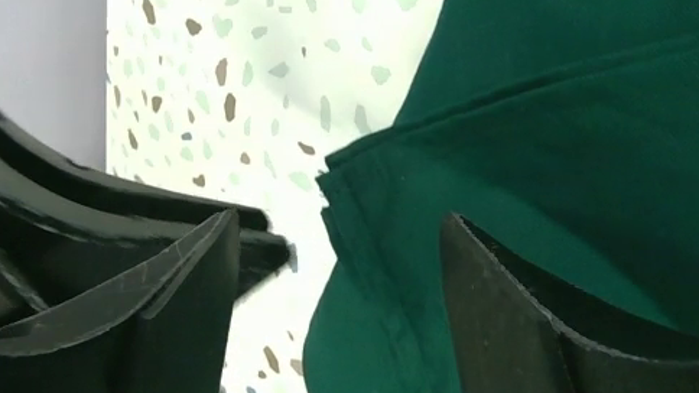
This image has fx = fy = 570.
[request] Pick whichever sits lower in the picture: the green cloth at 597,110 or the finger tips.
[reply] The finger tips
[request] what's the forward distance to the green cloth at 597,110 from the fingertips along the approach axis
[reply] Roughly 22 millimetres
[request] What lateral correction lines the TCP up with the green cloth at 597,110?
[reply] 67 millimetres right
